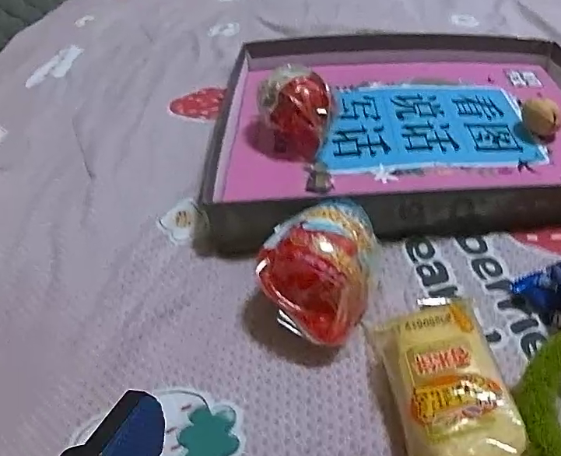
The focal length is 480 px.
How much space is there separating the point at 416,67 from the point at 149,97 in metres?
0.248

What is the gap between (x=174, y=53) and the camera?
486 millimetres

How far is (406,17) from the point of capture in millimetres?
494

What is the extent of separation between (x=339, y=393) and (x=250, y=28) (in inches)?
16.97

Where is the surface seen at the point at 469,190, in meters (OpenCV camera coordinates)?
(0.103, -0.022, 0.248)

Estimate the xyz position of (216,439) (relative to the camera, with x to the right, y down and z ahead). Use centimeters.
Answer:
(-2.9, 8.7, 18.6)

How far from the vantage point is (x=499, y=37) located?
404 mm

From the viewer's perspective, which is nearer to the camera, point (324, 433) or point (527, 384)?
point (527, 384)

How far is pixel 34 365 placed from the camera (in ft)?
0.725

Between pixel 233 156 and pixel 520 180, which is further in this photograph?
pixel 233 156

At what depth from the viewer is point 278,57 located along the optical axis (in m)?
0.432

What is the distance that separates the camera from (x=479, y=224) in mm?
263

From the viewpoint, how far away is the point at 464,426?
0.151 m

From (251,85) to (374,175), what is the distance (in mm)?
166

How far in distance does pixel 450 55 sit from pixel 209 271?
31.3cm

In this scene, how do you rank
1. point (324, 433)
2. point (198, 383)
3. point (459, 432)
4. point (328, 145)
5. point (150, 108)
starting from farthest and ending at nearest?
1. point (150, 108)
2. point (328, 145)
3. point (198, 383)
4. point (324, 433)
5. point (459, 432)

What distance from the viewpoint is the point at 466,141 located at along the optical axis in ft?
1.073

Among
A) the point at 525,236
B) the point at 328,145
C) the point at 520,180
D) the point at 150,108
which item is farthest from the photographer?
the point at 150,108

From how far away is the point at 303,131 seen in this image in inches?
12.48

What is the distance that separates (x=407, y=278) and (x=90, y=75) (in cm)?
40.9

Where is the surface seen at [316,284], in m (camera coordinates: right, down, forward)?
(0.015, 0.024, 0.203)

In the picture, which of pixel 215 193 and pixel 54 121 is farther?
pixel 54 121

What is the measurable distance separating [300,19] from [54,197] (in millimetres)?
332
